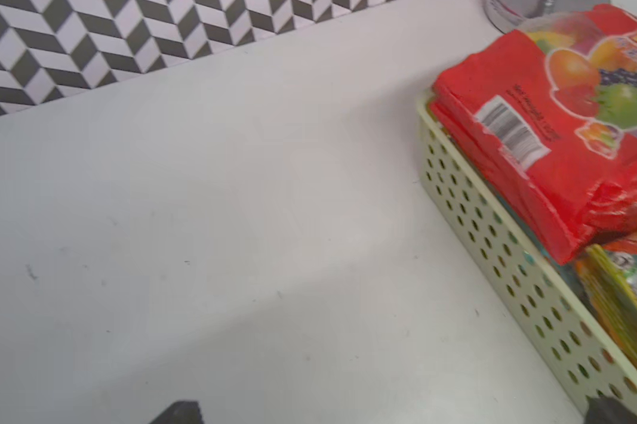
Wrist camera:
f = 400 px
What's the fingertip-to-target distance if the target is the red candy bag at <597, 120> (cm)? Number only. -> 21.8
